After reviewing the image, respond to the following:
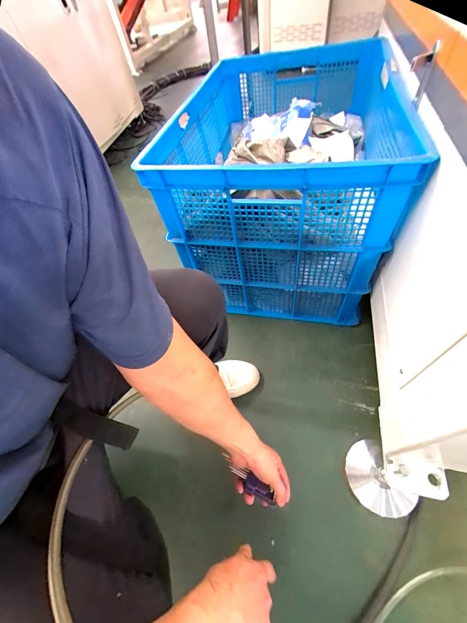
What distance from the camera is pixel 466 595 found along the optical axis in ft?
1.490

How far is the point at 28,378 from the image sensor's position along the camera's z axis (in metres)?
0.219

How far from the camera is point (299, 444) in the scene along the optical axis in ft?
2.121

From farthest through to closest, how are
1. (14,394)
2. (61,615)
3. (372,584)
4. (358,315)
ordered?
(358,315) > (372,584) > (61,615) > (14,394)

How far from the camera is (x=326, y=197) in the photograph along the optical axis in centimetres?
48.2

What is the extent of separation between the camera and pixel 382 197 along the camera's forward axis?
465 mm

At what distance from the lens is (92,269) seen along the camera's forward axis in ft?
0.680

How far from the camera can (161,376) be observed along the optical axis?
298mm

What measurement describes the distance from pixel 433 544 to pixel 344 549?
0.555 ft

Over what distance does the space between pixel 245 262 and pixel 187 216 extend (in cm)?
18.7

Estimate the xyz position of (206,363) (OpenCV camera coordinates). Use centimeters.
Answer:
(-3.6, 6.8, 33.5)

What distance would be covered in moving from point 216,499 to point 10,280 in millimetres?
632

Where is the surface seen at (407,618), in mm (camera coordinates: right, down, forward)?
(311, 548, 459)

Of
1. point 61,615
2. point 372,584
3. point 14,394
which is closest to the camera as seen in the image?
point 14,394

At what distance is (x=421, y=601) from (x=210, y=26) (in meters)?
1.727

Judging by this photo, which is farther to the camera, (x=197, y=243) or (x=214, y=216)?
(x=197, y=243)

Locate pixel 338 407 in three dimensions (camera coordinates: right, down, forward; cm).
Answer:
(27.6, 25.0, 67.3)

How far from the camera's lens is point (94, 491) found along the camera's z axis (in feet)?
1.090

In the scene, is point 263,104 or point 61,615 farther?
point 263,104

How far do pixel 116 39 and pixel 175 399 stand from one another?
2380 mm

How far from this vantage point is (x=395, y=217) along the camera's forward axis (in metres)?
0.504

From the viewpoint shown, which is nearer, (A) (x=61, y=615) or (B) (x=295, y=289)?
(A) (x=61, y=615)

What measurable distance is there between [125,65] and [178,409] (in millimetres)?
2341
